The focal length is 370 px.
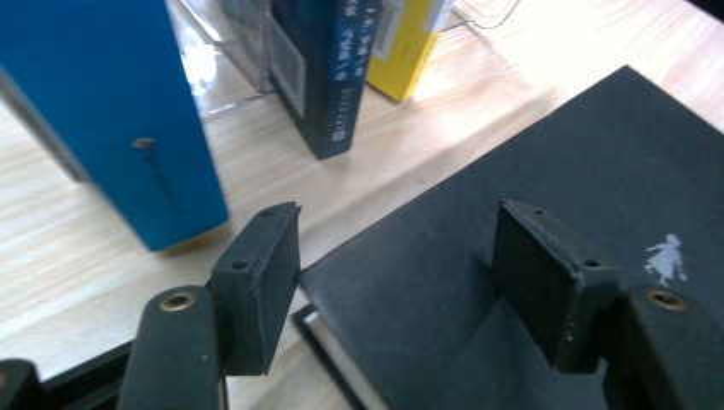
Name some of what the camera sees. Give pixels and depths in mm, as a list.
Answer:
- book [531,171]: 130 mm

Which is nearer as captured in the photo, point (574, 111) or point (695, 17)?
point (574, 111)

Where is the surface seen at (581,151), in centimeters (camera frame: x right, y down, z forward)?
(8.7, -2.2, 14.7)

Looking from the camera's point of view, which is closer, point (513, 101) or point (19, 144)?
point (19, 144)

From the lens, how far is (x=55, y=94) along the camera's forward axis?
68 mm

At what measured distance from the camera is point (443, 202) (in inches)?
4.34

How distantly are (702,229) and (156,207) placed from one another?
0.18 meters

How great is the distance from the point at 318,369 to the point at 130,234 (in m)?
0.08

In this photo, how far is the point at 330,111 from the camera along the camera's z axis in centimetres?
13.7

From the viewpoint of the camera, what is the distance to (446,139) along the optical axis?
7.40 inches

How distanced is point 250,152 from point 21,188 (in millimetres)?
78

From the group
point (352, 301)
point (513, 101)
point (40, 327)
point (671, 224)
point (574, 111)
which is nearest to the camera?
point (352, 301)

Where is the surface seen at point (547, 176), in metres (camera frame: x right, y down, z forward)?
(0.065, -0.010, 0.130)

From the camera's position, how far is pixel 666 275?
0.366 feet

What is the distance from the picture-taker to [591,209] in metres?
0.12

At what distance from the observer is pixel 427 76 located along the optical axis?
212 mm

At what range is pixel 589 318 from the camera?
0.07 m

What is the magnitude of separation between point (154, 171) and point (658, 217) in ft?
0.54
